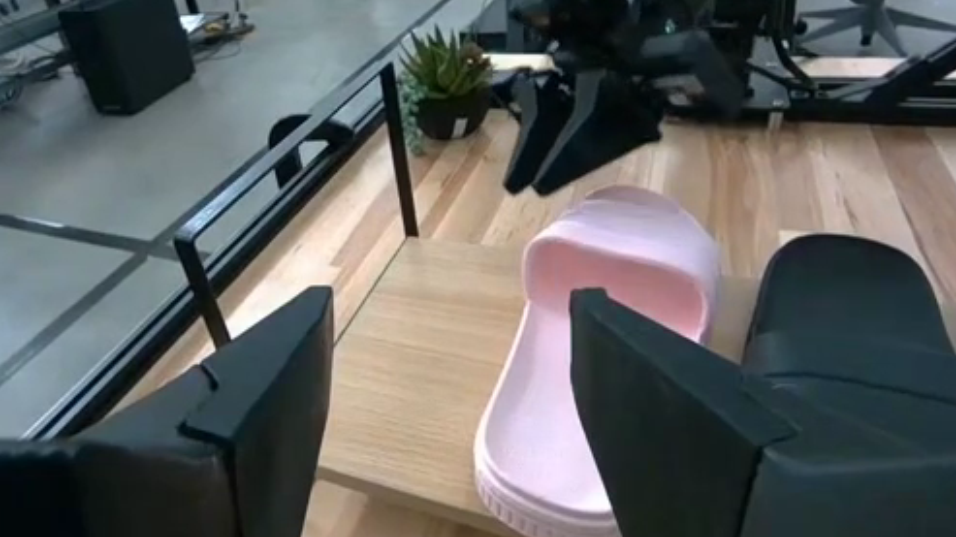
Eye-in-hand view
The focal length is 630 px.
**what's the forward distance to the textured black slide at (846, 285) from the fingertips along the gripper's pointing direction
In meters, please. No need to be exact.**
0.19 m

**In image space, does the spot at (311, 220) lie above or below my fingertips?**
above

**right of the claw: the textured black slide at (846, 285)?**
yes

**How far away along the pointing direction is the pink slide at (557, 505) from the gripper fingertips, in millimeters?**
94 mm

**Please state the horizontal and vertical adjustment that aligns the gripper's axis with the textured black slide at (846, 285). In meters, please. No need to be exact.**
right: 0.22 m; down: 0.09 m

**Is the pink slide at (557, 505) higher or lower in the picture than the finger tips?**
lower

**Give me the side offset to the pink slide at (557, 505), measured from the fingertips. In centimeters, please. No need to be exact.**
right: 5 cm

